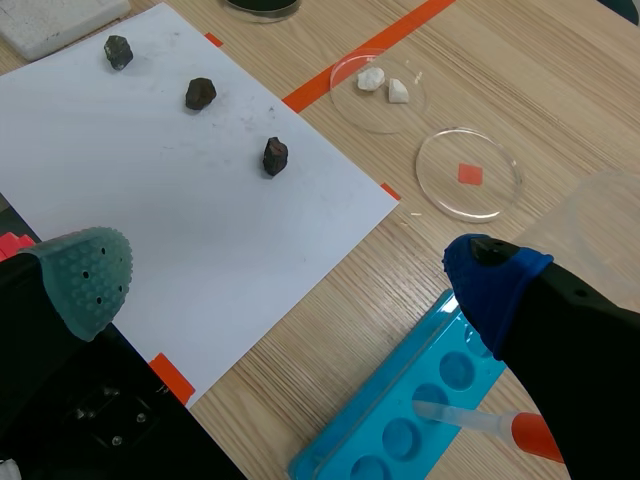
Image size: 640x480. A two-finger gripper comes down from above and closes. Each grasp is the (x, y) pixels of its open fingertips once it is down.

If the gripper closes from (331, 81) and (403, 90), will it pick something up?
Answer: No

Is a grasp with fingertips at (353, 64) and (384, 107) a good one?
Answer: Yes

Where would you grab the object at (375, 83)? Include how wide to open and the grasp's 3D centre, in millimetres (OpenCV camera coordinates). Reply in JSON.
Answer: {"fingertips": [[346, 102], [391, 69]], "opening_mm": 63, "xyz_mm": [39, -139, 356]}

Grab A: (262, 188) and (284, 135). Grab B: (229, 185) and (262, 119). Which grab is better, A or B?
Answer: A

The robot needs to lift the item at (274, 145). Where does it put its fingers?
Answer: [[251, 154], [299, 169]]

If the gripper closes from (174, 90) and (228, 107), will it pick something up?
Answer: Yes

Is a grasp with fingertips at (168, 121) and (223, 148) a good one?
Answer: No

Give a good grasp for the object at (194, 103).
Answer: [[178, 91], [224, 105]]

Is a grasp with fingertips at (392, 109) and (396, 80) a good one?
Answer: Yes

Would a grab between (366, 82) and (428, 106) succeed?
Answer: No

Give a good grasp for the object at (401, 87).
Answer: [[394, 74], [397, 116]]

